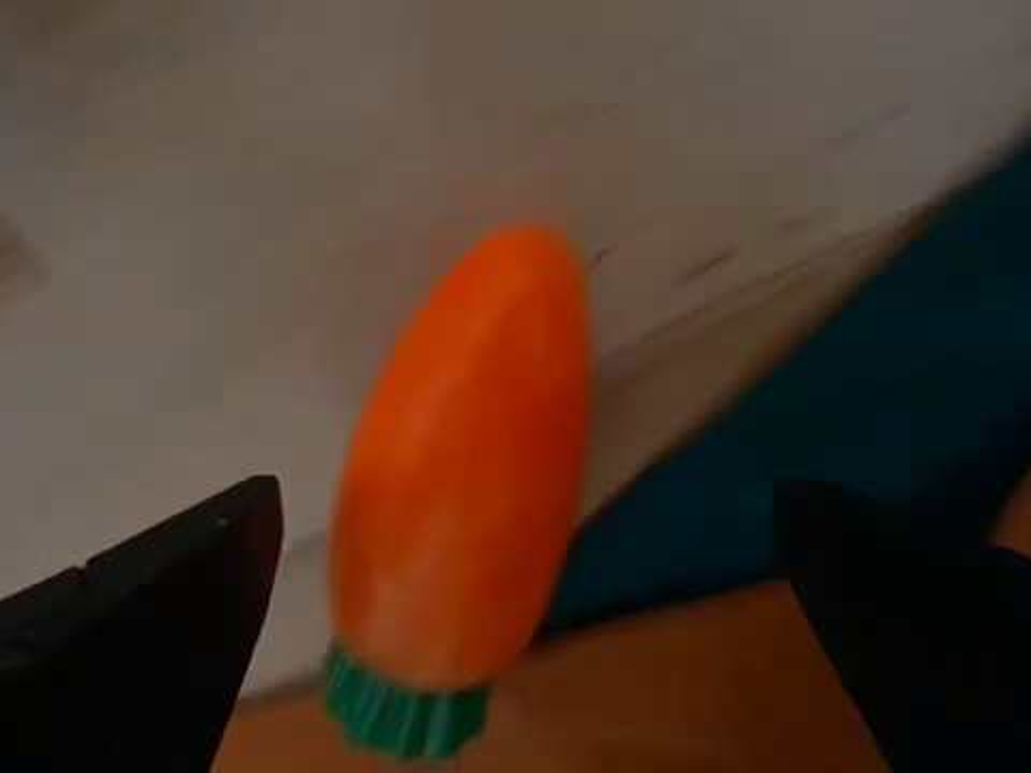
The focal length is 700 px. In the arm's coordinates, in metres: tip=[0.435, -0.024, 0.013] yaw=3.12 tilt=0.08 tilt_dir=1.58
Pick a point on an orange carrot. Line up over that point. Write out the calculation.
Orange carrot: pixel (458, 462)
Where the gripper would land: (533, 514)
Gap right in the image: about -0.011 m
Gap up in the image: about 0.016 m
Image right, in the arm's axes = (cos(yaw), sin(yaw)) = (cos(3.12), sin(3.12)) = (-1.000, 0.022)
Image up, in the arm's axes = (-sin(yaw), cos(yaw)) = (-0.022, -1.000)
Move = gap right * image right + gap up * image up = -0.011 * (-1.000, 0.022) + 0.016 * (-0.022, -1.000) = (0.011, -0.016) m
Target = tip + move = (0.435, -0.024) + (0.011, -0.016) = (0.446, -0.040) m
Length of the move = sqrt(0.011^2 + (-0.016)^2) = 0.019 m
Already lined up (within 0.02 m)? 0.019 < 0.02, so yes
